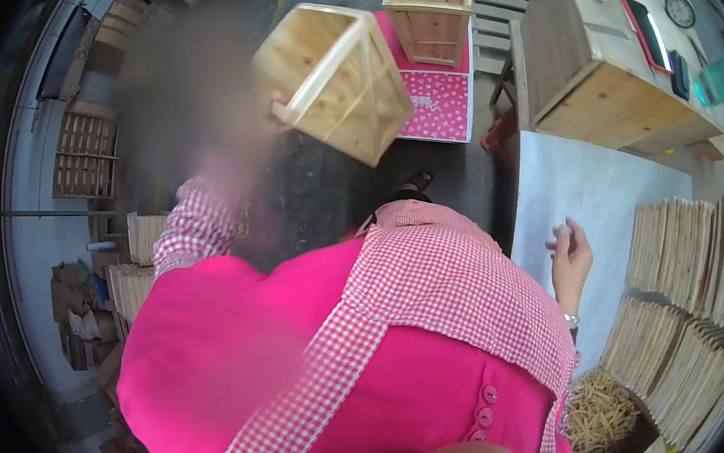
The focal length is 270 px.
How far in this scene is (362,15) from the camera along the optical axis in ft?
1.15

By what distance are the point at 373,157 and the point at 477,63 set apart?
1.03 m

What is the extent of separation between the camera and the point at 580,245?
0.31 meters

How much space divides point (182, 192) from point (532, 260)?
2.466ft

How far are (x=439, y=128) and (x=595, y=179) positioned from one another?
57.2 centimetres

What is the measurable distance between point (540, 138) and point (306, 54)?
24.63 inches

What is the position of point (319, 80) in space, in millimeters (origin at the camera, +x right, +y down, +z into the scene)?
(-72, -237, 386)

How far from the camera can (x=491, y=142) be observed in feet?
3.62

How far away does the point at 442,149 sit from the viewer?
4.132ft

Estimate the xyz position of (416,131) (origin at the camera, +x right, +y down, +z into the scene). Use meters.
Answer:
(0.195, -0.342, 0.907)

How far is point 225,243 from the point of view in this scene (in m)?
0.33

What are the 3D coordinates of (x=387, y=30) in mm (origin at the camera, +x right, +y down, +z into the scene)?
(86, -735, 802)

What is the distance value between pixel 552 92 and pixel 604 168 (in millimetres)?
326

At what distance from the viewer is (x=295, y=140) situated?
1.49 m

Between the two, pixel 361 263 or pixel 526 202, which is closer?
pixel 361 263

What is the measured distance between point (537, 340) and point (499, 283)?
5.7cm

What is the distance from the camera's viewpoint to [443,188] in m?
1.27

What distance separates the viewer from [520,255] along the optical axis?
1.945 feet

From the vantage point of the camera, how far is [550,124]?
498 millimetres
